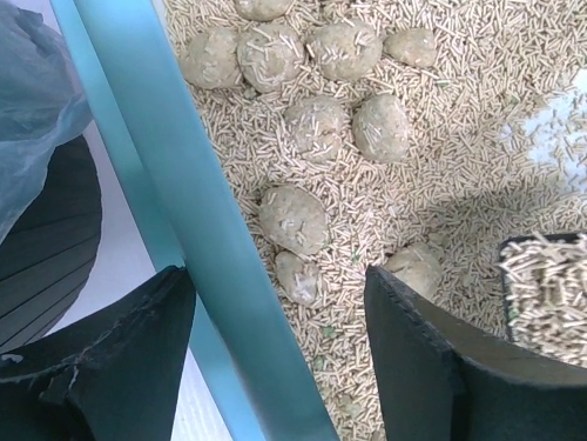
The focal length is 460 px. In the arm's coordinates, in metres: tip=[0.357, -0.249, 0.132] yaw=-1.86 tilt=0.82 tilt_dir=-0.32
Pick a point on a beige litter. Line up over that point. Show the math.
Beige litter: at (531, 109)
Spot straight below the gripper: (277, 275)
Offset right in the image ≈ 0.139 m
Offset up in the image ≈ 0.072 m
Image right, in the arm's axes = (cos(yaw), sin(yaw)) = (cos(-1.86), sin(-1.86)) = (-0.285, -0.958)
Image up, in the arm's axes = (-sin(yaw), cos(yaw)) = (0.958, -0.285)
Move = offset right × image right + offset up × image up = 0.139 × (-0.285, -0.958) + 0.072 × (0.958, -0.285) = (0.029, -0.154) m
Goal = tip + move = (0.357, -0.249) + (0.029, -0.154) = (0.386, -0.403) m
Length of the move = √(0.029² + (-0.154)²) = 0.157 m
Already lined up (within 0.02 m)? 0.157 ≥ 0.02, so no
